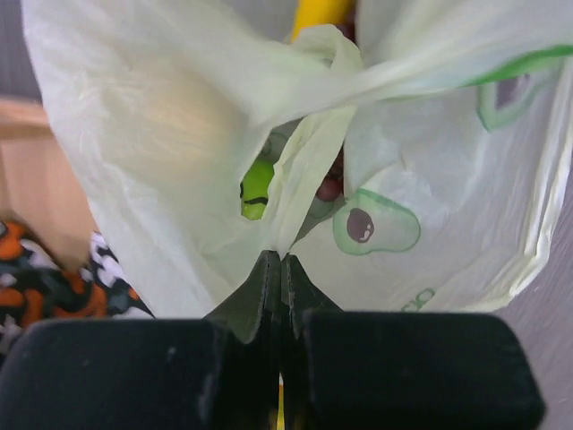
depth from camera for pixel (200,365)
(in mm) Leave out the unit.
Answer: 31
How much more distant from the viewpoint is pixel (76,243) than pixel (554,288), in mm? Leave out the unit.
Answer: 177
Find out if pixel (397,151) is farther than 120 mm from the camera
(yes/no)
Answer: Yes
